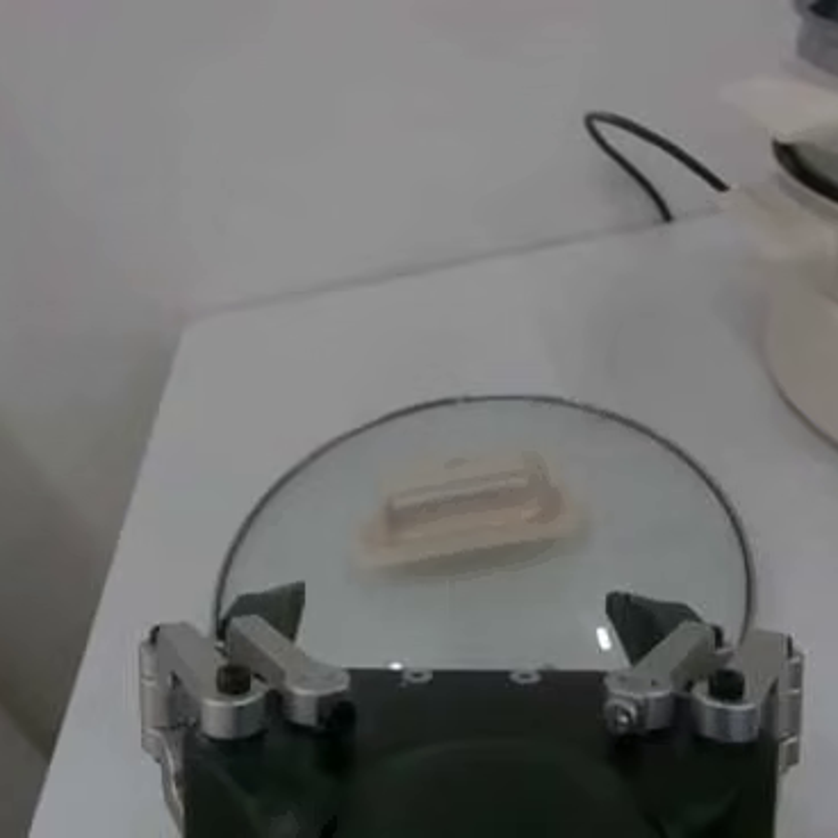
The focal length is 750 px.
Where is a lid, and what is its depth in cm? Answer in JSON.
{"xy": [463, 524], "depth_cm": 38.0}
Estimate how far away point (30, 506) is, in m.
0.78
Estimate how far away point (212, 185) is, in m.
0.62
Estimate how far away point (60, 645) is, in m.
0.90
